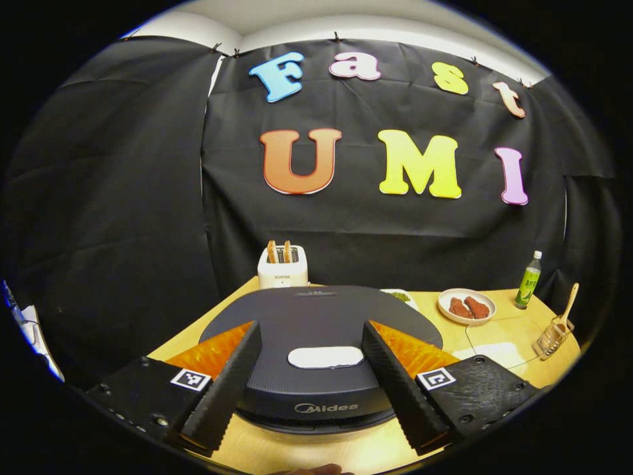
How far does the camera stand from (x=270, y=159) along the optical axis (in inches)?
28.20

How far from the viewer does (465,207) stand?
2.109 feet

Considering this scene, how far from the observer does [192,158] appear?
2.247ft

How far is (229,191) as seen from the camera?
0.746m

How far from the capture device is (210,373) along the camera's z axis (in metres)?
0.074

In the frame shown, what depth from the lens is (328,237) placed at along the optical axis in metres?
0.736

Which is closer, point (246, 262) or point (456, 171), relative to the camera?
point (456, 171)

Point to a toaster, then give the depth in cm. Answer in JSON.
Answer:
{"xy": [282, 266], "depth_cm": 45.4}

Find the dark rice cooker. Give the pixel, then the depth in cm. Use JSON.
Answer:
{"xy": [319, 396], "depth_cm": 8.7}

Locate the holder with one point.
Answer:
(552,338)

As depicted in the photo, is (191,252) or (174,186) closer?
(174,186)

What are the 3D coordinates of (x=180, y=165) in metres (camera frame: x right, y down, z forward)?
(-0.521, -0.318, 0.644)

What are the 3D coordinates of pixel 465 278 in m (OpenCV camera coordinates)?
(0.601, 0.183, 0.678)

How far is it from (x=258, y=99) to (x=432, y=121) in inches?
27.97

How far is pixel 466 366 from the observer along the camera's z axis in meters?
0.062

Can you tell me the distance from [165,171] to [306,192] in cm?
54.3

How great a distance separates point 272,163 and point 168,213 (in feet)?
1.450

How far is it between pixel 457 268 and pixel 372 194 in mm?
474

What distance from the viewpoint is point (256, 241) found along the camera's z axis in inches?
30.52

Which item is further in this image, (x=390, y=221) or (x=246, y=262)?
(x=246, y=262)
